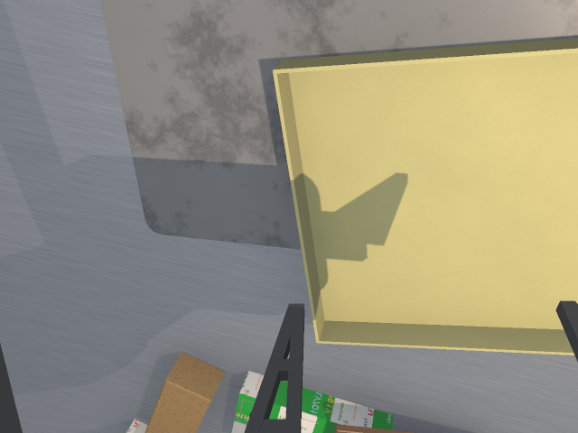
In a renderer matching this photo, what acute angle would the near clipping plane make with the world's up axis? 57 deg.
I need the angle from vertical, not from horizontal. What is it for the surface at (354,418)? 0 deg.
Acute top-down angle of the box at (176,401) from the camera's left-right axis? 69 deg.
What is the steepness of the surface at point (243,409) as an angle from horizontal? 0 deg.
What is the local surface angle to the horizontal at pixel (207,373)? 90 deg.
